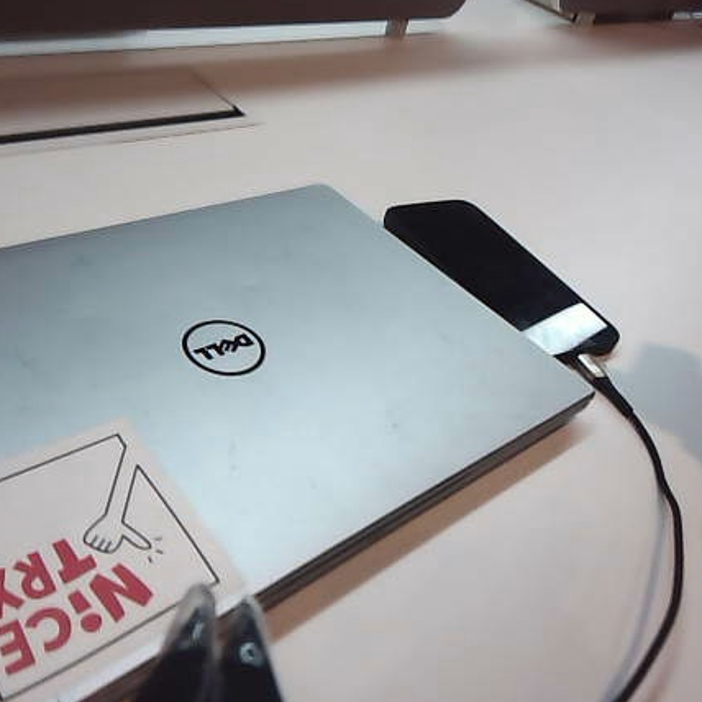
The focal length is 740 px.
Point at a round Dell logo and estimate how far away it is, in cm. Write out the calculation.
Position in the image: (220, 346)
Endpoints: (182, 347), (264, 347)
Size in the image = 264 - 182 = 82 px
Physical size: about 4.0 cm
Distance = focal length * physical size / size in the image = 740 * 4.0 / 82 = 36.1 cm
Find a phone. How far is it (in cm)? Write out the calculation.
Position in the image: (453, 233)
Endpoints: (413, 203), (605, 352)
Size in the image = sqrt((605 - 413)^2 + (352 - 203)^2) = 243 px
Physical size: about 16.8 cm
Distance = focal length * physical size / size in the image = 740 * 16.8 / 243 = 51.2 cm
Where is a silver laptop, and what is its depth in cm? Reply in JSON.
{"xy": [369, 389], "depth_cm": 35.7}
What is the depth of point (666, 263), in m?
0.565
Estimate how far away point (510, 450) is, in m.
0.354
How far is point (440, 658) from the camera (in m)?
0.276
